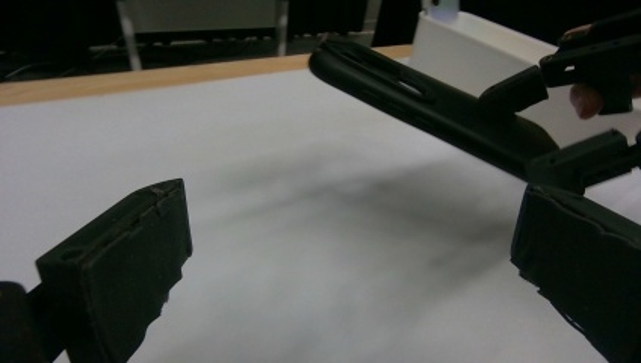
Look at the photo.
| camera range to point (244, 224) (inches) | 9.5 |
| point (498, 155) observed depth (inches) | 6.6 |
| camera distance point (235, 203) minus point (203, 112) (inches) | -3.6 |
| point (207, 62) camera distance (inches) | 74.4 |
